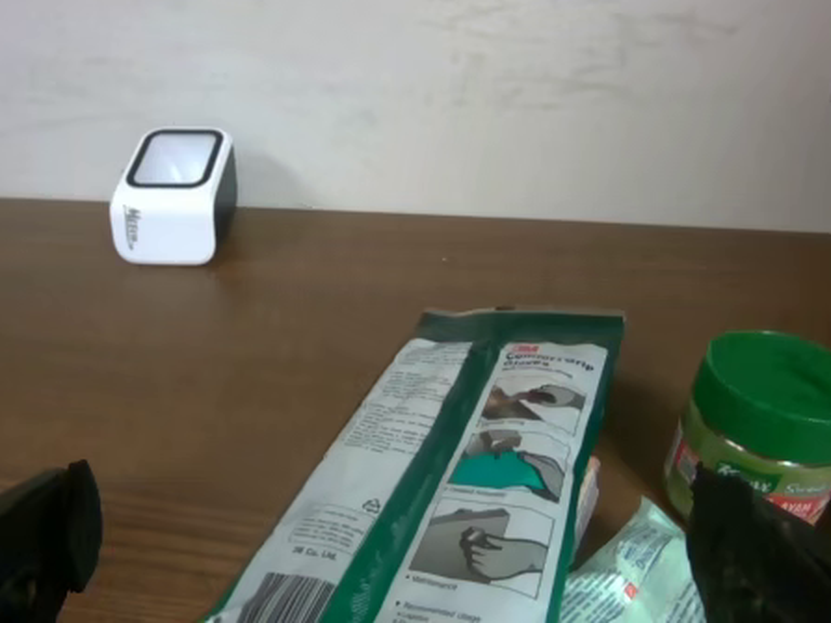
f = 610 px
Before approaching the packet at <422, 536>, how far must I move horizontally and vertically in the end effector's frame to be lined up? 1.8 centimeters to the right, 13.0 centimeters down
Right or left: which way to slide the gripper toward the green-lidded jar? right
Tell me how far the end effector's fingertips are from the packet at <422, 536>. approx. 17.4 centimeters
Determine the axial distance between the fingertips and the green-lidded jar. approx. 12.8 centimeters
